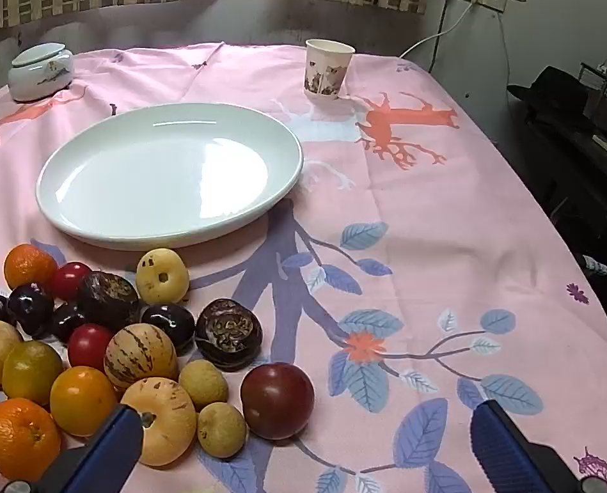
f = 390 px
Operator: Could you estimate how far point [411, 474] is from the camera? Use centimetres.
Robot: Roughly 17.9 centimetres.
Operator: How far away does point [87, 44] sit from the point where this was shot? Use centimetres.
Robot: Roughly 109.6 centimetres.
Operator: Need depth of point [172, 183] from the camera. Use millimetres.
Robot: Roughly 358 millimetres.
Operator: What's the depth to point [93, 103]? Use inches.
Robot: Roughly 20.3 inches.
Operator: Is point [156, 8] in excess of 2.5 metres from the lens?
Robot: No.
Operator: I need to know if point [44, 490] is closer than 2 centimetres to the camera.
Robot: No.
